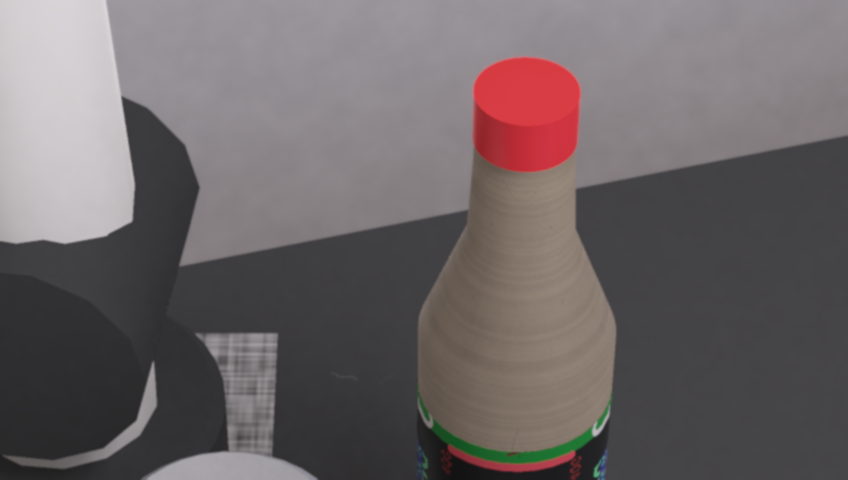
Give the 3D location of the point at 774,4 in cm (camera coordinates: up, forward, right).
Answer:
(13.0, 145.9, 19.4)

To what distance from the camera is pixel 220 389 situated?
92.5cm

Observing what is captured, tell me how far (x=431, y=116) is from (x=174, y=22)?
0.549 ft

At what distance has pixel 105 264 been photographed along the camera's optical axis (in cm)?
83.1

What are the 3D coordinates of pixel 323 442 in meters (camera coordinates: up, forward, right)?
(-0.073, 0.952, -0.036)

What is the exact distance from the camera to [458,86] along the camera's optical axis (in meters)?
1.432

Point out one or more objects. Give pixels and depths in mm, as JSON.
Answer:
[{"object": "bottle", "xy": [517, 301], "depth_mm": 765}]

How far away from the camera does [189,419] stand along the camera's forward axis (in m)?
0.911

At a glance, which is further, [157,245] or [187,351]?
[187,351]

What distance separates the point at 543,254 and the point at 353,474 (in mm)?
207

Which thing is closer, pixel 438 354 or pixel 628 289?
pixel 438 354

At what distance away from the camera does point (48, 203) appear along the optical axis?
0.815 meters

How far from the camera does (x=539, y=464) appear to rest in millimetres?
798

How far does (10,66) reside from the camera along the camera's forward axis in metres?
0.777

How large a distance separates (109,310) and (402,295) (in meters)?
0.205

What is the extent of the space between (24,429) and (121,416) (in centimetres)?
3.5

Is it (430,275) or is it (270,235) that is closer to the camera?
(430,275)

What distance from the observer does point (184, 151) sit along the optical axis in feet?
2.929
